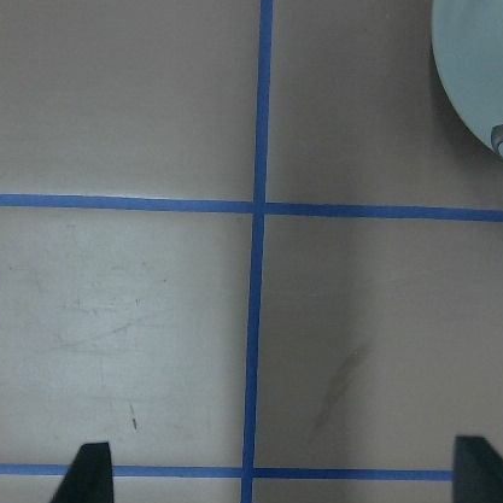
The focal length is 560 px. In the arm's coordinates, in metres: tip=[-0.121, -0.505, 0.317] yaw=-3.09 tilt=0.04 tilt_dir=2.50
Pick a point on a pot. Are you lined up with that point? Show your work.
Pot: pixel (473, 94)
Spot straight below the gripper: (239, 271)
Offset right in the image ≈ 0.166 m
Offset up in the image ≈ 0.138 m
Image right, in the arm's axes = (cos(yaw), sin(yaw)) = (cos(-3.09), sin(-3.09)) = (-0.999, -0.052)
Image up, in the arm's axes = (-sin(yaw), cos(yaw)) = (0.052, -0.999)
Move = offset right * image right + offset up * image up = 0.166 * (-0.999, -0.052) + 0.138 * (0.052, -0.999) = (-0.159, -0.146) m
Goal = tip + move = (-0.121, -0.505) + (-0.159, -0.146) = (-0.280, -0.651) m
Distance to move = sqrt((-0.159)^2 + (-0.146)^2) = 0.216 m
Lined up (within 0.02 m)? 0.216 >= 0.02, so no
